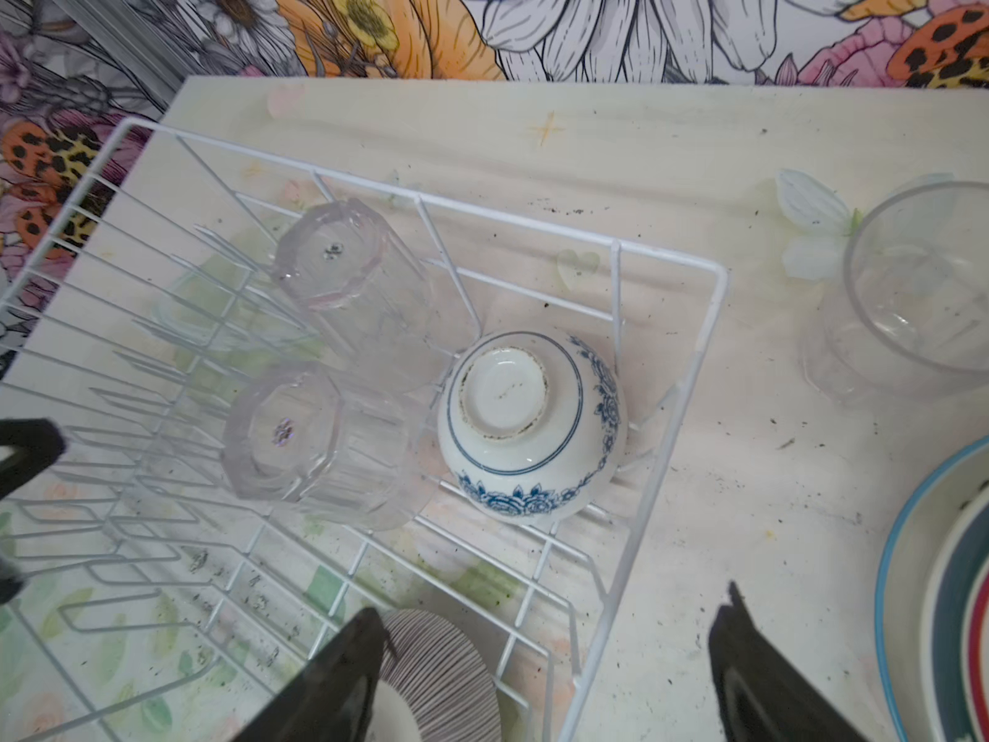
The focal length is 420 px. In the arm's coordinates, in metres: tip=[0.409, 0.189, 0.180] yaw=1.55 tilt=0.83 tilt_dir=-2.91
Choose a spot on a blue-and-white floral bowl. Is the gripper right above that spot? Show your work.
Blue-and-white floral bowl: pixel (530, 410)
Spot straight below the gripper: (614, 578)
Gap right in the image: about -0.029 m
Gap up in the image: about 0.076 m
Image right, in the arm's axes = (cos(yaw), sin(yaw)) = (cos(1.55), sin(1.55)) = (0.021, 1.000)
Image up, in the arm's axes = (-sin(yaw), cos(yaw)) = (-1.000, 0.021)
Move = gap right * image right + gap up * image up = -0.029 * (0.021, 1.000) + 0.076 * (-1.000, 0.021) = (-0.077, -0.027) m
Goal = tip + move = (0.409, 0.189) + (-0.077, -0.027) = (0.332, 0.162) m
Distance to move = sqrt((-0.077)^2 + (-0.027)^2) = 0.082 m
Lined up (within 0.02 m)? 0.082 >= 0.02, so no
